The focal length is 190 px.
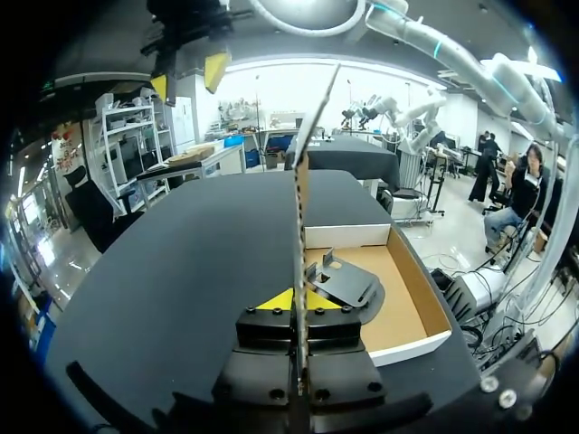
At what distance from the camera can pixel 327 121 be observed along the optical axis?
13.102ft

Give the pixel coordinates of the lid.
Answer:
(301, 208)

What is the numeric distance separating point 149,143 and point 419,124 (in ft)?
13.223

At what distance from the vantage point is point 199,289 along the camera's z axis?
235 millimetres

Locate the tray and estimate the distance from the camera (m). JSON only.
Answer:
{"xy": [412, 347], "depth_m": 0.122}

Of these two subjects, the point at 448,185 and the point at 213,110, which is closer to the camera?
the point at 448,185

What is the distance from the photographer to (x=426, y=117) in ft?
3.804

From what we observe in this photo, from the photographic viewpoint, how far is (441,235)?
1524 millimetres

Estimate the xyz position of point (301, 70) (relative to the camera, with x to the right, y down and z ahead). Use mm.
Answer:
(94, -3579, 3409)

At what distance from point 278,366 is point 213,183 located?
2.299 feet

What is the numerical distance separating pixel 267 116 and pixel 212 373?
15.819ft

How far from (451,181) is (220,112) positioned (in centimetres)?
564.0

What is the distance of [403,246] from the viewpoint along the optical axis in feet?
0.826

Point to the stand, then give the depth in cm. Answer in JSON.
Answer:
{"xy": [348, 283], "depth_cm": 22.1}

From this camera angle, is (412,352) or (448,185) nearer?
(412,352)

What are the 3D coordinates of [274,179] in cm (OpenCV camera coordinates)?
(-7.8, -14.9, 63.2)

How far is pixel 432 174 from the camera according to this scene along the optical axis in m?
1.634

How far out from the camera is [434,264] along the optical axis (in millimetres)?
1208

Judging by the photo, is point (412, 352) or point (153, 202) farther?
point (153, 202)

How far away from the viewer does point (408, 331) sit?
0.539 feet
